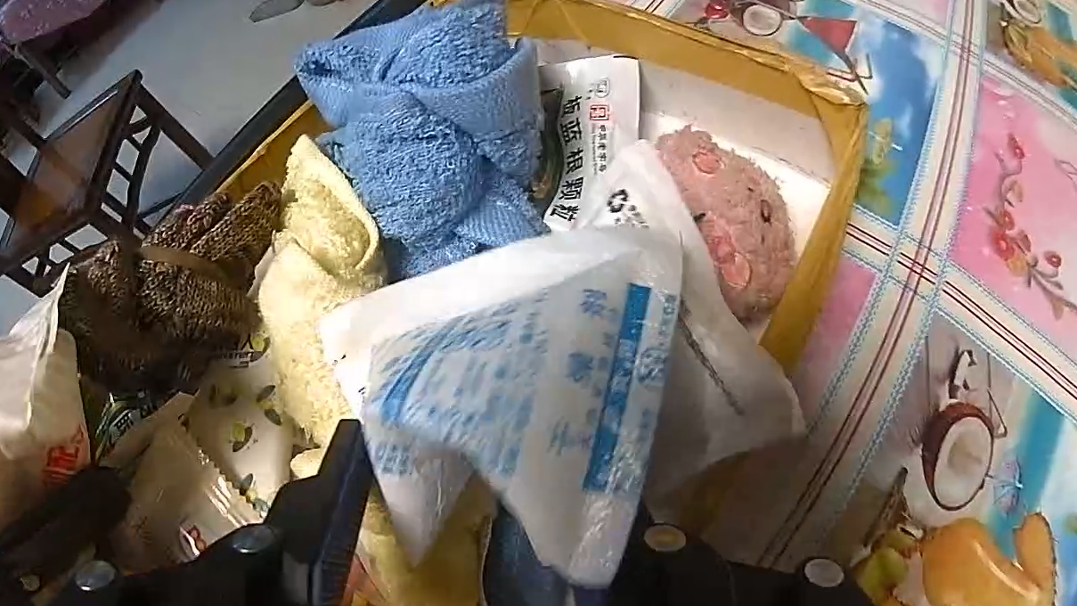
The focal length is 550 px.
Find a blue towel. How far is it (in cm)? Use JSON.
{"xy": [428, 135], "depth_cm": 13.5}
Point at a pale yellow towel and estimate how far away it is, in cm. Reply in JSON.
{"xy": [322, 241], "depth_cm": 14.5}
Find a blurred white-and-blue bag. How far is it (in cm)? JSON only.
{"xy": [535, 384], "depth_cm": 9.1}
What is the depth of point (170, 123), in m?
1.140
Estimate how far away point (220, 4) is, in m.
2.205
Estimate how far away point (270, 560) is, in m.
0.073
